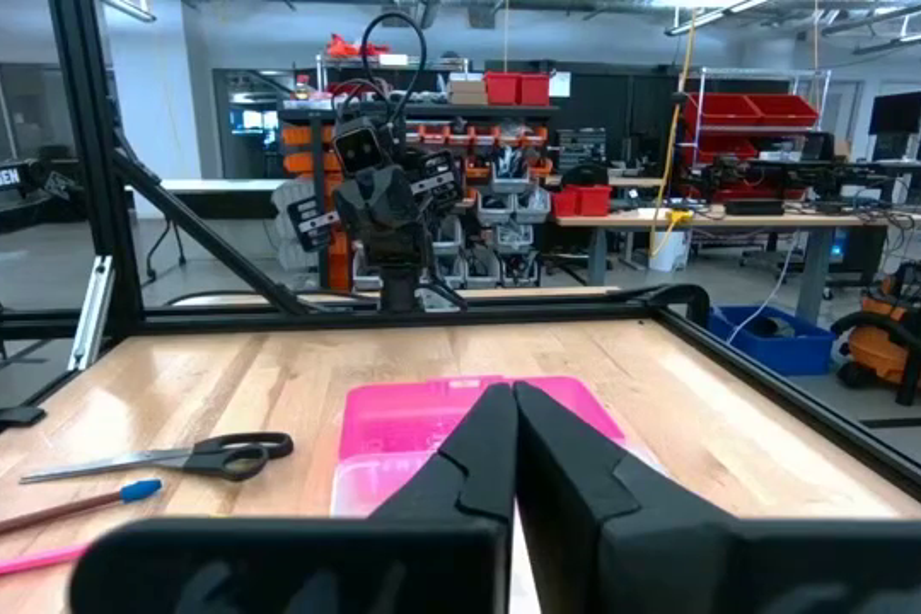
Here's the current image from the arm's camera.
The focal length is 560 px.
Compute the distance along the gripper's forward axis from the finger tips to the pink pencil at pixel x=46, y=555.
15.4cm

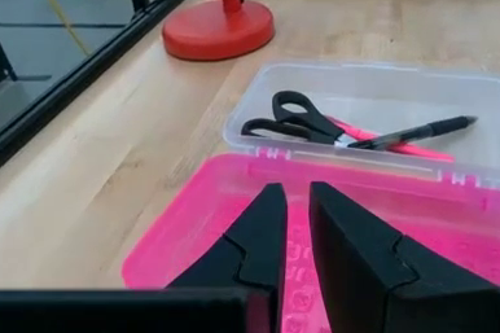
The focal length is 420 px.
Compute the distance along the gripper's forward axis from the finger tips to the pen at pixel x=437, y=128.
23.1cm

